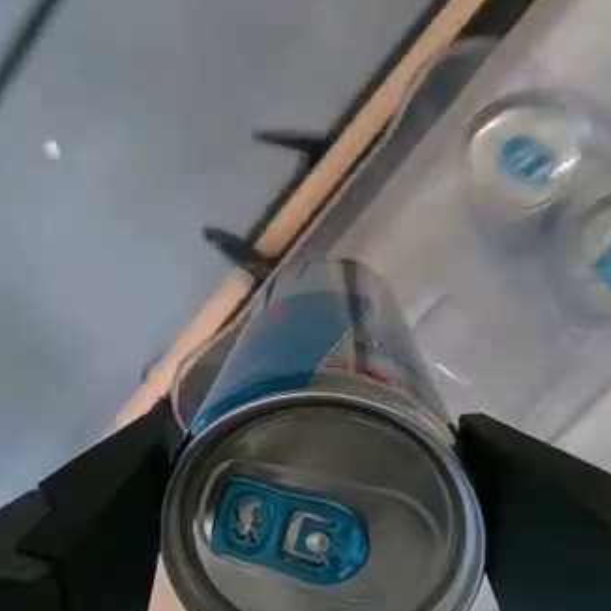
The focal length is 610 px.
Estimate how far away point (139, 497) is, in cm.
8.0
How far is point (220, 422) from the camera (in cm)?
8.6
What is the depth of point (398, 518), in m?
0.09
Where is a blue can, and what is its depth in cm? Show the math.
Pixel: (313, 501)
Edges: (175, 464), (458, 464)
Span in the image = 458 − 175 = 283 px
True span ≈ 4.0 cm
Depth = focal length × true span / span in the image = 610 × 4.0 / 283 = 8.6 cm
